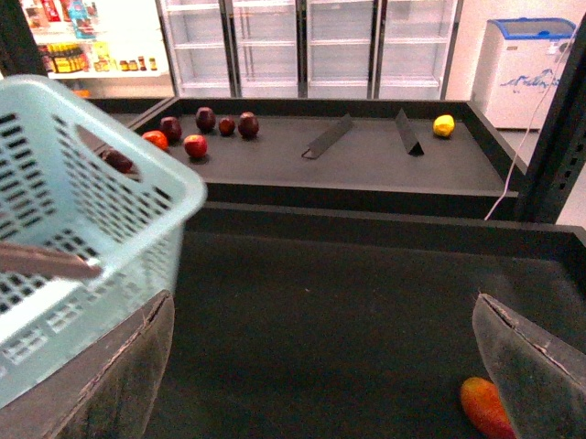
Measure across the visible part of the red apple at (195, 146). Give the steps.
True span: about 7.6 cm
Endpoints: (195, 134), (195, 157)
Span in the image = 157 - 134 = 23 px
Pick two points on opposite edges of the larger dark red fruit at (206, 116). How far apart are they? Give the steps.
True span: about 9.1 cm
Endpoints: (206, 107), (206, 132)
Span in the image = 132 - 107 = 25 px
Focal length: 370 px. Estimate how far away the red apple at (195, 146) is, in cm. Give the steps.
Distance = focal length * true span / span in the image = 370 * 7.6 / 23 = 122.3 cm
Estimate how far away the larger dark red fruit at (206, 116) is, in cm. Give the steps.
Distance = focal length * true span / span in the image = 370 * 9.1 / 25 = 134.7 cm
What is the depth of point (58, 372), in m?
0.067
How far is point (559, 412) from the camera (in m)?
0.071
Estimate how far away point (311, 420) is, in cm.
48.6
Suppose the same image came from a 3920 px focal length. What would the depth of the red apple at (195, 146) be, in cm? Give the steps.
Distance = focal length * true span / span in the image = 3920 * 7.6 / 23 = 1295.3 cm
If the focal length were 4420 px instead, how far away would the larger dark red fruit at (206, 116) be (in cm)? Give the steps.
Distance = focal length * true span / span in the image = 4420 * 9.1 / 25 = 1608.9 cm
